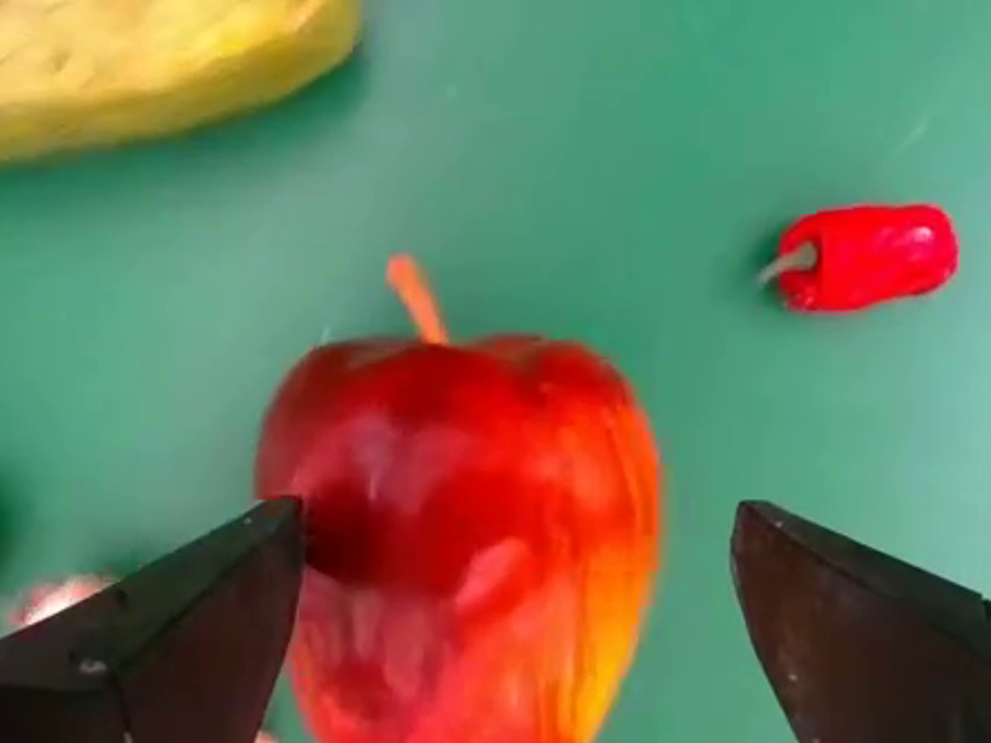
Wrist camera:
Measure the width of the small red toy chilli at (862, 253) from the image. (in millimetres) Roughly 25 mm
